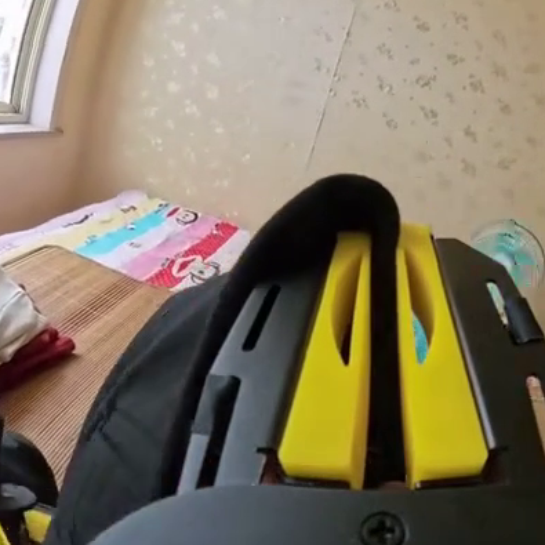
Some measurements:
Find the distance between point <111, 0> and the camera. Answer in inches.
Maybe 67.0 in.
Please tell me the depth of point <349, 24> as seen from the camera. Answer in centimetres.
147.5 cm, roughly.
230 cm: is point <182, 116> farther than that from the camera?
no
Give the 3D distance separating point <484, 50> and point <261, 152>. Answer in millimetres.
Close to 1134 mm.
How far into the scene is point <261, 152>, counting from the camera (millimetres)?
It's about 1783 mm away.
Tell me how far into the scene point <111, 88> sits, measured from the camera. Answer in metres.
It's roughly 1.895 m from the lens.
